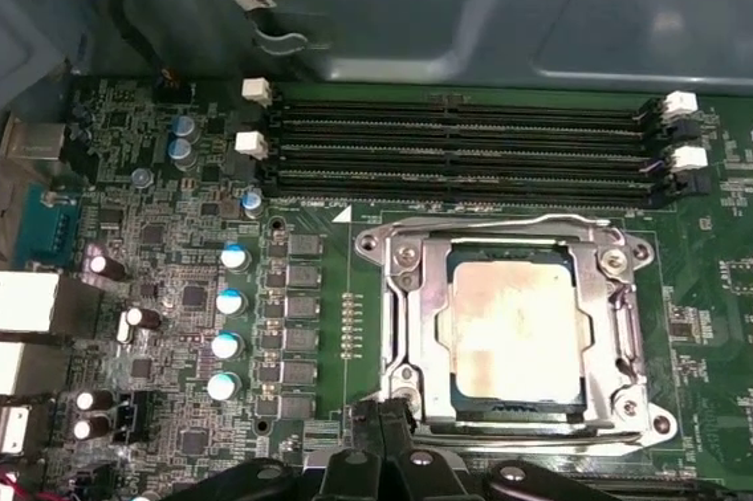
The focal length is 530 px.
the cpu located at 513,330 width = 1.8 inches
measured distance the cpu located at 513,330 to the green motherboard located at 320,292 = 2.5 inches
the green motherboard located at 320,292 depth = 7.0 inches
